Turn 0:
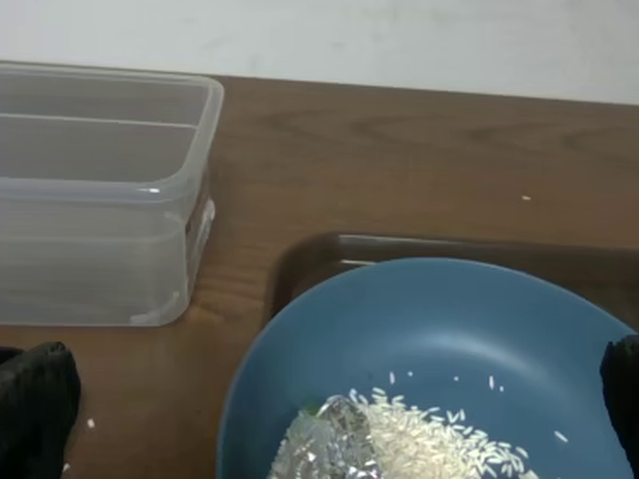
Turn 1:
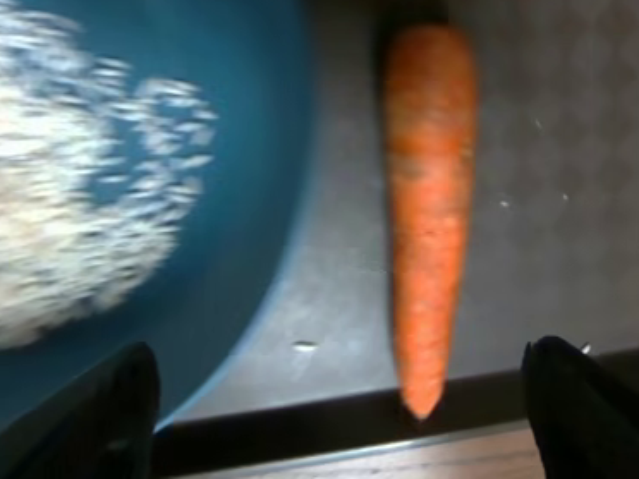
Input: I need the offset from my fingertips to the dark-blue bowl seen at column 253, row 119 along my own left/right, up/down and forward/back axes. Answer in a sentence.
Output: You'd move 3 cm to the left, 1 cm up and 8 cm forward.
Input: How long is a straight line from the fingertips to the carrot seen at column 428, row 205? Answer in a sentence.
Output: I estimate 8 cm.
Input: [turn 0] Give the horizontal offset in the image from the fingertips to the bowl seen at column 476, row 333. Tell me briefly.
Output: 7 cm to the right, approximately.
